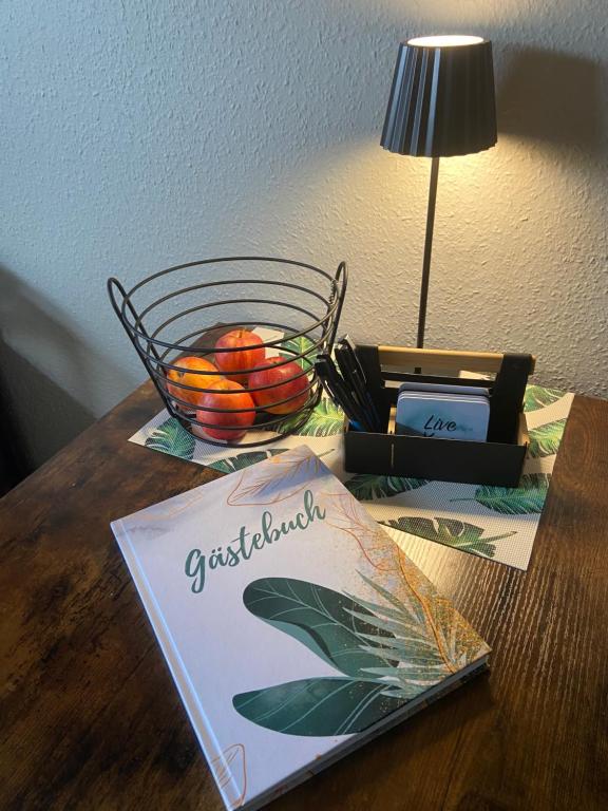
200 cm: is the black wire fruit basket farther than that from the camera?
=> no
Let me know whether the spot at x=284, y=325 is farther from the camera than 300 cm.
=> no
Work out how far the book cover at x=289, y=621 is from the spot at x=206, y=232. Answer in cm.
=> I'd say 64.9 cm.
